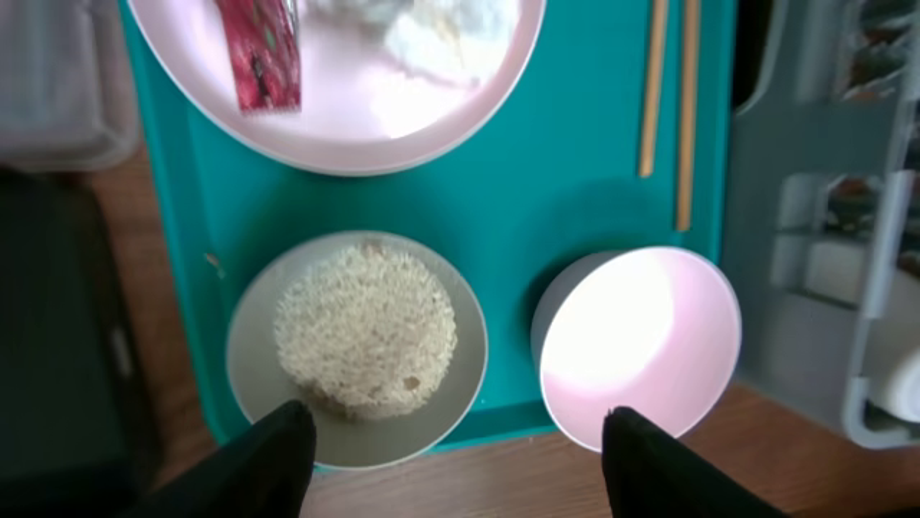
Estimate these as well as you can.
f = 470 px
Mirror this picture across its horizontal midline: is the grey dish rack at pixel 812,135 now right or left of centre?
a) right b) left
-> a
Does a rightward nudge carry the red wrapper toward the centre or away from the centre of the image?
a) away from the centre b) toward the centre
-> b
Which direction, left or right, would a camera pan that heads toward the grey dish rack at pixel 812,135?
a) left b) right
-> b
